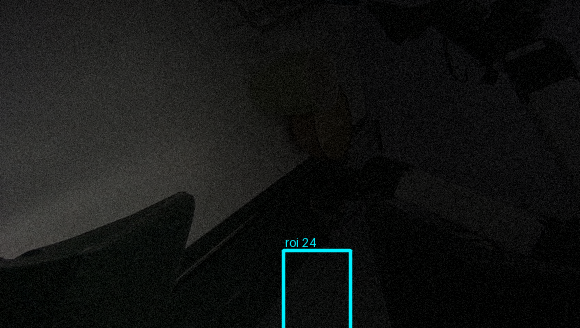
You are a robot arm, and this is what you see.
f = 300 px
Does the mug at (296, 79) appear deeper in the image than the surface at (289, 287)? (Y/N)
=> N
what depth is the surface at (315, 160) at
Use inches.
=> 22.0 inches
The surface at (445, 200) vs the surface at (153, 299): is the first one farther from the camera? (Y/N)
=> Y
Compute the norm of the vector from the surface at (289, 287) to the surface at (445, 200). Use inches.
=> 11.2 inches
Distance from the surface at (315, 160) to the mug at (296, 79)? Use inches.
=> 8.9 inches
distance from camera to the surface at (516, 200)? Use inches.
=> 27.9 inches
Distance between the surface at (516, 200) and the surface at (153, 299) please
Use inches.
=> 33.4 inches
